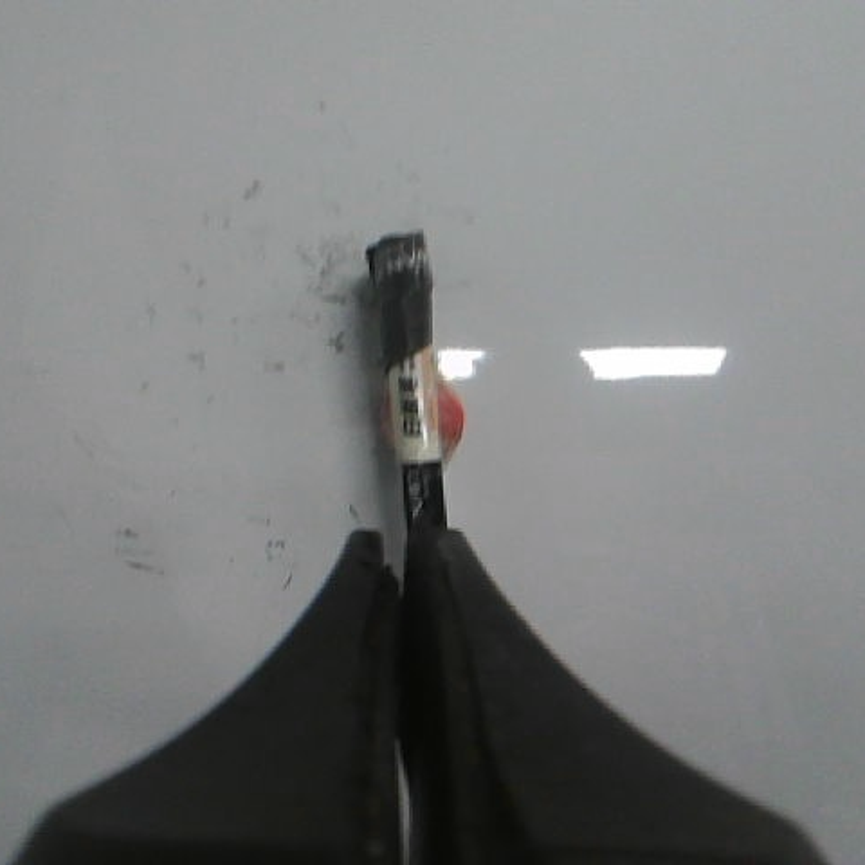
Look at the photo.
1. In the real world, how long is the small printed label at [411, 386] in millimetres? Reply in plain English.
The maximum extent of the small printed label at [411, 386] is roughly 36 millimeters.
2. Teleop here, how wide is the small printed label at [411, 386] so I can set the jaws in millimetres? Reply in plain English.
In reality, the small printed label at [411, 386] is 16 millimeters wide.
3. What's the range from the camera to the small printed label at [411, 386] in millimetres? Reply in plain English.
Seen from the camera, the small printed label at [411, 386] lies at a depth of 297 millimeters.
